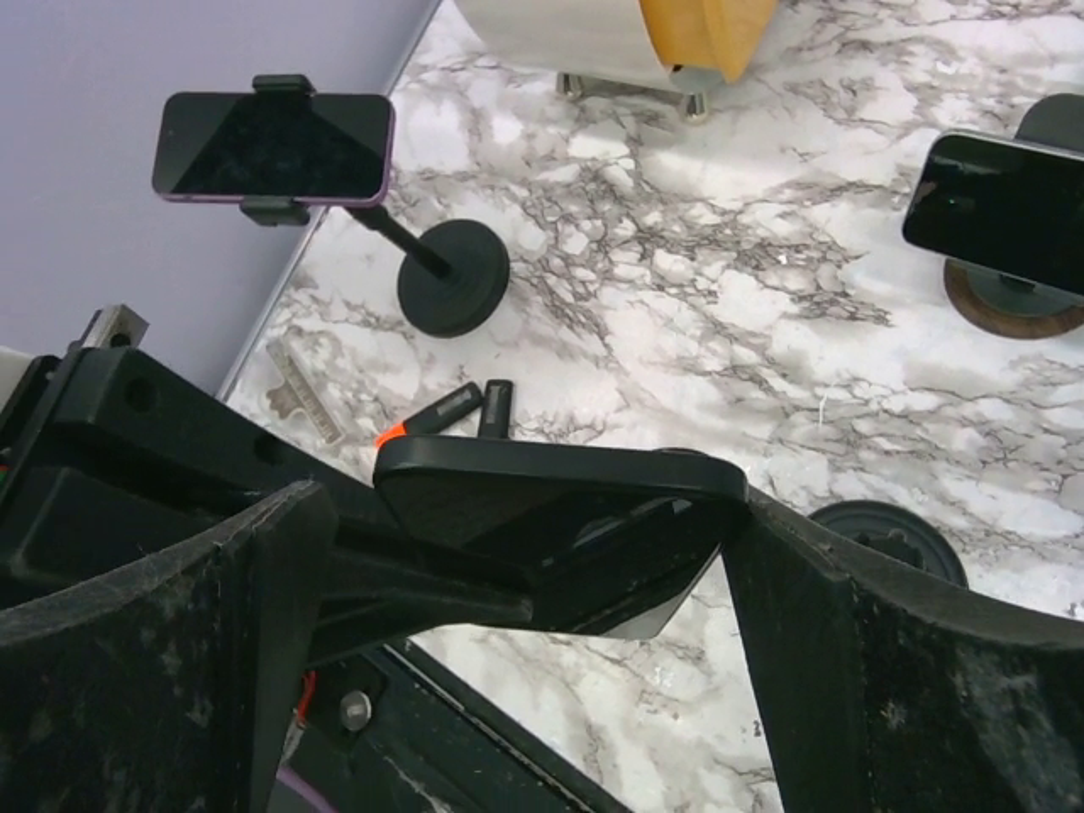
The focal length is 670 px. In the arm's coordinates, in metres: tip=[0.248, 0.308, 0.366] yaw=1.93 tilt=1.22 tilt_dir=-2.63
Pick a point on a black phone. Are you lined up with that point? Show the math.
Black phone: pixel (607, 534)
Spot straight below the gripper: (521, 498)
Offset right in the picture ~ 0.018 m
Offset up in the picture ~ -0.009 m
Picture right, in the arm's axes = (cos(yaw), sin(yaw)) = (cos(1.93), sin(1.93)) = (-0.352, 0.936)
Picture up, in the arm's axes = (-sin(yaw), cos(yaw)) = (-0.936, -0.352)
Move = offset right * picture right + offset up * picture up = 0.018 * (-0.352, 0.936) + (-0.009) * (-0.936, -0.352) = (0.002, 0.020) m
New position = tip + move = (0.248, 0.308) + (0.002, 0.020) = (0.250, 0.328) m
Length of the move = sqrt(0.002**2 + 0.020**2) = 0.02010 m
Lined up (within 0.02 m)? 0.02010 >= 0.02, so no
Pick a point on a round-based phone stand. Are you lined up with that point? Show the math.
Round-based phone stand: pixel (883, 525)
Spot straight below the gripper: (521, 498)
Offset right in the picture ~ 0.088 m
Offset up in the picture ~ 0.031 m (measured parallel to the ground, though from here the point appears below the landing spot)
Picture right, in the arm's axes = (cos(yaw), sin(yaw)) = (cos(1.93), sin(1.93)) = (-0.352, 0.936)
Picture up, in the arm's axes = (-sin(yaw), cos(yaw)) = (-0.936, -0.352)
Move = offset right * picture right + offset up * picture up = 0.088 * (-0.352, 0.936) + 0.031 * (-0.936, -0.352) = (-0.060, 0.071) m
New position = tip + move = (0.248, 0.308) + (-0.060, 0.071) = (0.188, 0.379) m
Length of the move = sqrt((-0.060)**2 + 0.071**2) = 0.093 m
Lined up (within 0.02 m)? 0.093 >= 0.02, so no
